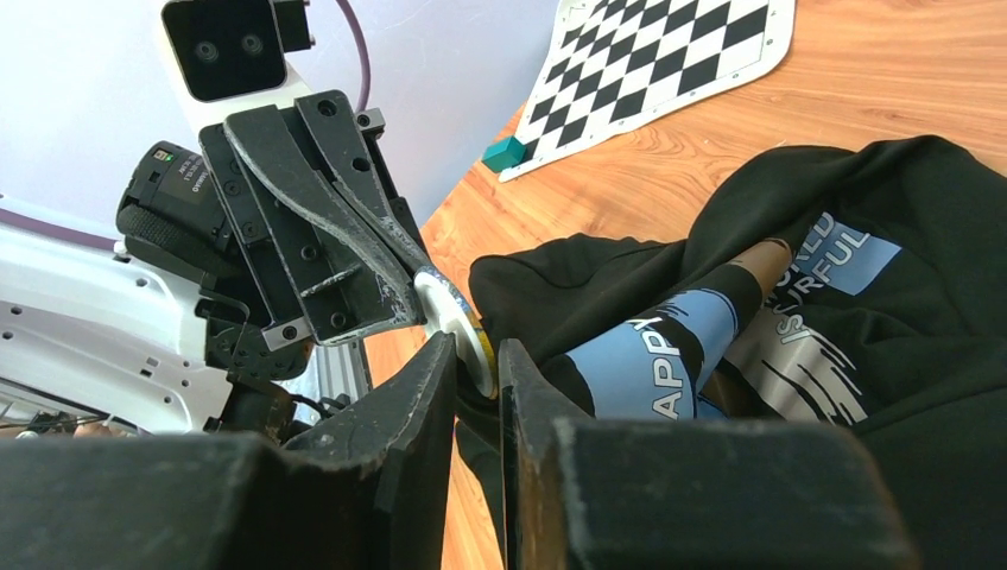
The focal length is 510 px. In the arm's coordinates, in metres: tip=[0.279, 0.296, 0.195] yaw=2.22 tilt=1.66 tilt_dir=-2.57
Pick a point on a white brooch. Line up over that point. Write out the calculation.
White brooch: pixel (451, 311)
Going straight down, the gripper lands at: (748, 525)
Offset right in the image ≈ 0.002 m
Offset up in the image ≈ 0.004 m
Image right, in the arm's axes = (cos(yaw), sin(yaw)) = (cos(2.22), sin(2.22)) = (-0.605, 0.797)
Image up, in the arm's axes = (-sin(yaw), cos(yaw)) = (-0.797, -0.605)
Move = offset right * image right + offset up * image up = 0.002 * (-0.605, 0.797) + 0.004 * (-0.797, -0.605) = (-0.004, -0.001) m
Target = tip + move = (0.279, 0.296) + (-0.004, -0.001) = (0.275, 0.295) m
Distance to move = sqrt((-0.004)^2 + (-0.001)^2) = 0.004 m
Lined up before the move (within 0.02 m)? 0.004 < 0.02, so yes
